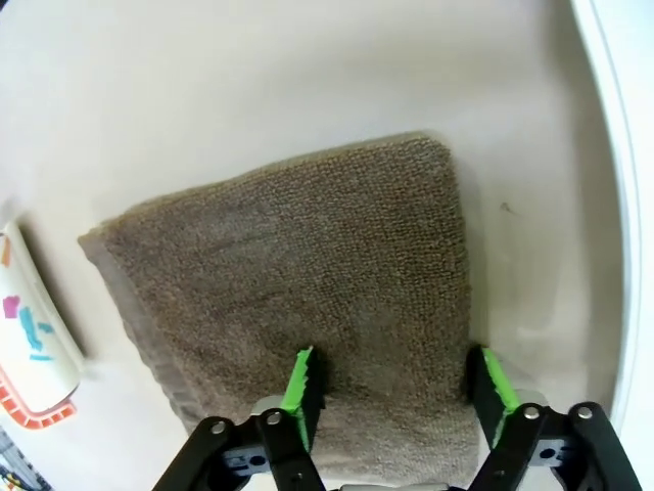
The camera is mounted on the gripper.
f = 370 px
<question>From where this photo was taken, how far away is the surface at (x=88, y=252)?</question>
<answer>Looks like 15.4 centimetres.</answer>
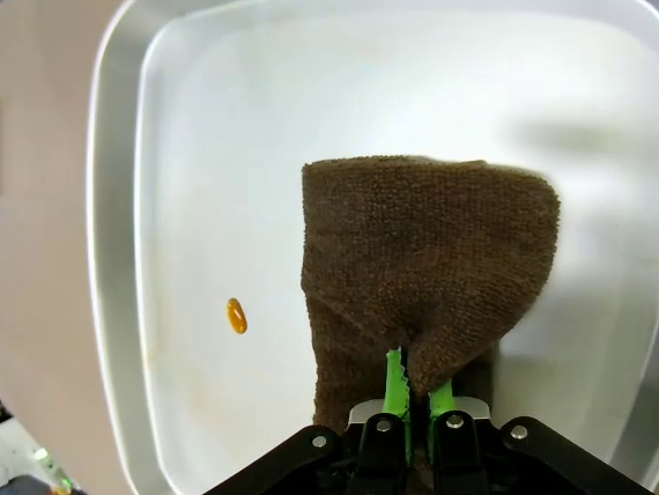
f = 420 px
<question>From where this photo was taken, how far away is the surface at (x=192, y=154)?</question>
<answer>Looks like 20.1 centimetres.</answer>
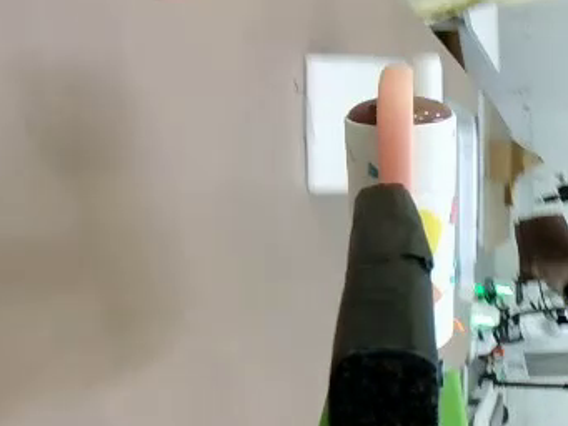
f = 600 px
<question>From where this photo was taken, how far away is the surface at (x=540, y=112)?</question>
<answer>Looks like 385.4 centimetres.</answer>
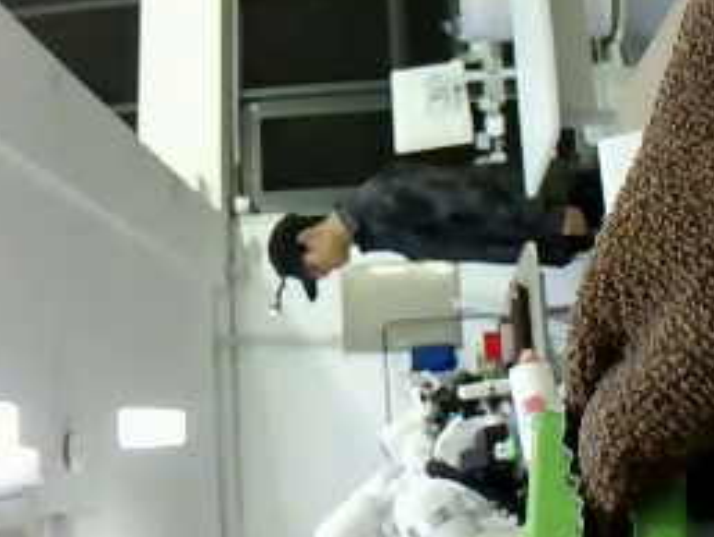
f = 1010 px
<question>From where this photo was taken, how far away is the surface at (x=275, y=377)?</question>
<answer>Looks like 598.0 centimetres.</answer>
